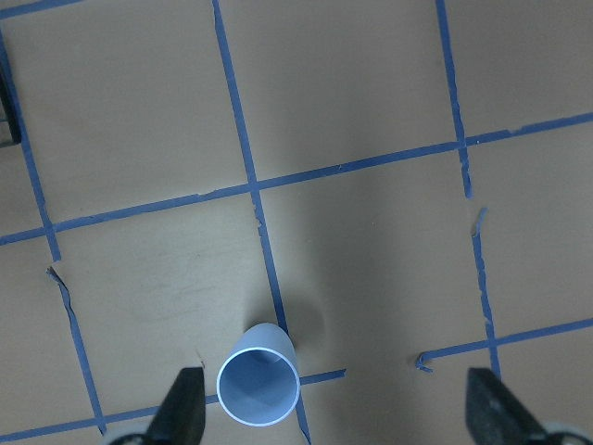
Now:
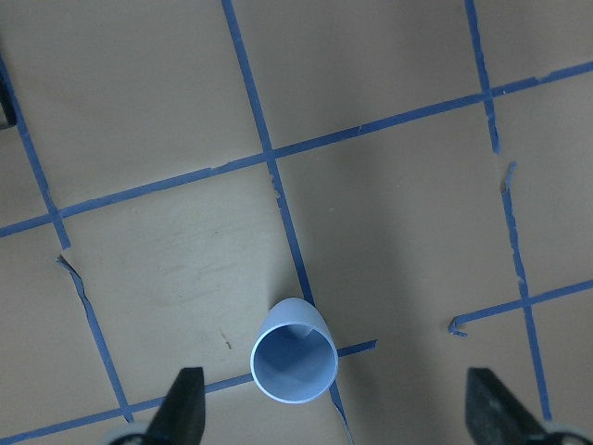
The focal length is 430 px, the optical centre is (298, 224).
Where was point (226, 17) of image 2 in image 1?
[222, 57]
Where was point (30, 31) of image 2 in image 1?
[41, 59]
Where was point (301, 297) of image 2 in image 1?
[275, 322]
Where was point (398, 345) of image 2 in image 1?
[366, 376]
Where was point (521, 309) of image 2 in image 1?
[486, 349]
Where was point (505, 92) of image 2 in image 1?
[479, 142]
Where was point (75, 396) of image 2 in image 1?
[53, 403]
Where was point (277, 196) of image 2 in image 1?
[258, 225]
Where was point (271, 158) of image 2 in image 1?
[255, 189]
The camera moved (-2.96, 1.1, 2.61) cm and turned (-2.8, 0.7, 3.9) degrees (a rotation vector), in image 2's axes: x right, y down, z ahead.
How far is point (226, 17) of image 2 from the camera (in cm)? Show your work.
Same point in image 1: (222, 57)
Lens distortion: small
Corrected for the turn = (222, 57) rotated by (2.8, -0.7, -3.9) degrees = (203, 38)
Disparity in x = 203 - 226 = -23 px
Pixels from centre = 203 - 298 = -95 px
Depth = (focal length * move right - pixels from centre * move ahead) / disparity = (430 * (-2.96) - (-95) * 2.61) / (-23) = (-1272.8 - (-247.95)) / (-23) = -1024.85 / (-23) = 44.6 cm
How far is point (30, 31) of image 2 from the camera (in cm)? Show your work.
Same point in image 1: (41, 59)
Lens distortion: small
Corrected for the turn = (41, 59) rotated by (2.8, -0.7, -3.9) degrees = (17, 52)
Disparity in y = 52 - 31 = 21 px
Pixels from centre = 52 - 224 = -172 px
Depth = (focal length * move down - pixels from centre * move ahead) / disparity = (430 * 1.1 - (-172) * 2.61) / 21 = (473 - (-448.92)) / 21 = 921.92 / 21 = 43.9 cm
